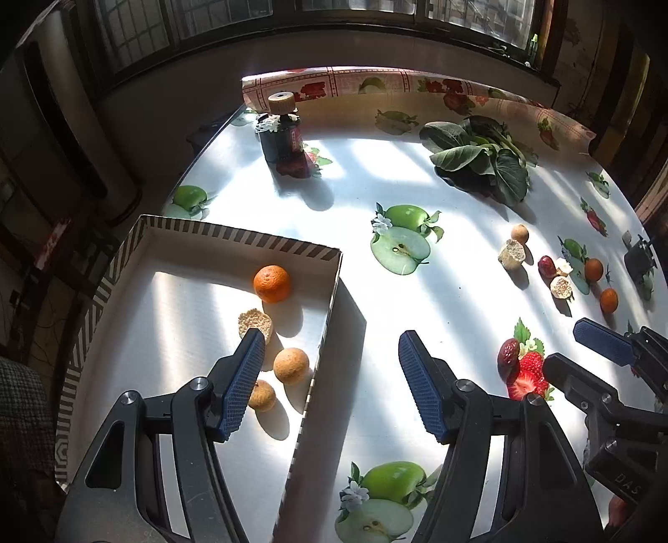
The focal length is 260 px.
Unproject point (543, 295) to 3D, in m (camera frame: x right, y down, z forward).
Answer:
(0.234, 0.025, 0.211)

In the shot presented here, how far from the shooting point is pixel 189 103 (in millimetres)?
1030

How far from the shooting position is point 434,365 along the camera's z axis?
86 mm

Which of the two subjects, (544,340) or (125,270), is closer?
(544,340)

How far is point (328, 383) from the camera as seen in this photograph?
7.34 inches

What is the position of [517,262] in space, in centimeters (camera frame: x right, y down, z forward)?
(19.1, -1.1, 21.3)

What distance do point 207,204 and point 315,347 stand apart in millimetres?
219

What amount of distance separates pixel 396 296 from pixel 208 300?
0.170 meters

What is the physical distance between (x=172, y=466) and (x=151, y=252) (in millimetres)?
219

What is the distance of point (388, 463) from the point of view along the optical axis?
0.151 meters

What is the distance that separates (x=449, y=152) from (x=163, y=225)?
0.352 metres

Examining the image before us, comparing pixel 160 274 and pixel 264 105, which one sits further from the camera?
pixel 264 105

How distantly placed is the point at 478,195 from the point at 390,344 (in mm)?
229

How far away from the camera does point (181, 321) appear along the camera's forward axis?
204 millimetres

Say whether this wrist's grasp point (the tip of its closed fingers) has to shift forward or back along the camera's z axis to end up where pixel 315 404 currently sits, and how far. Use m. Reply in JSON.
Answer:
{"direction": "forward", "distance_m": 0.048}

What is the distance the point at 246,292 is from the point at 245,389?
14.2 cm

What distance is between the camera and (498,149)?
0.977 ft

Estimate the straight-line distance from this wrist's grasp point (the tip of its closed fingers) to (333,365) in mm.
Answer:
74

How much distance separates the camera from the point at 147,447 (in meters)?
0.052

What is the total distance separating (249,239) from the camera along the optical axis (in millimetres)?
218

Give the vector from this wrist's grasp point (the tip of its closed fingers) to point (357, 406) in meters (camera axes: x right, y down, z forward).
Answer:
(0.020, 0.067, 0.046)

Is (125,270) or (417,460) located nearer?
(417,460)

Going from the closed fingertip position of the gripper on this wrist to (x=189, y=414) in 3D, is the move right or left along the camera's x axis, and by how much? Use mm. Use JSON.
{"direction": "left", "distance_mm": 42}

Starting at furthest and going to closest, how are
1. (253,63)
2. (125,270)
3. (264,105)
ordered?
(253,63)
(264,105)
(125,270)

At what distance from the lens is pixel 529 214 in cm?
27.0

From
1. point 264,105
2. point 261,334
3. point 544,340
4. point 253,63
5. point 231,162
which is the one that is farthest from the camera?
point 253,63

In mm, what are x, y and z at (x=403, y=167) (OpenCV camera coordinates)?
(97, -140, 311)
